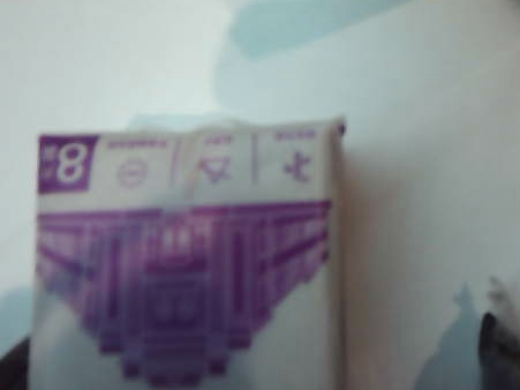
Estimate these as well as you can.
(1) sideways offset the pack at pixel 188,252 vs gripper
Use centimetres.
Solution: It's 1.1 cm to the left.
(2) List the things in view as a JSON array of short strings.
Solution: ["white and purple pack", "pale surface with blue-grey patches", "dark shapes at the lower left and right edges"]
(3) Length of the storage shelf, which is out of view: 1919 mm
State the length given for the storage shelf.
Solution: The storage shelf's length is given as 1919 mm.
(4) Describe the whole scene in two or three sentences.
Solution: A white pack with purple printing, including a stepped, blocky pattern and a row of small symbols, is seen up close. It is in front of a pale surface with blue-grey patches, and dark shapes show at the lower edges. The picture is blurry.
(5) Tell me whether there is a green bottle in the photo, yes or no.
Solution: No, there is no green bottle in view.
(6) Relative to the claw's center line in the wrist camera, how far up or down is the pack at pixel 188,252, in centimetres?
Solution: About 2.4 cm up.
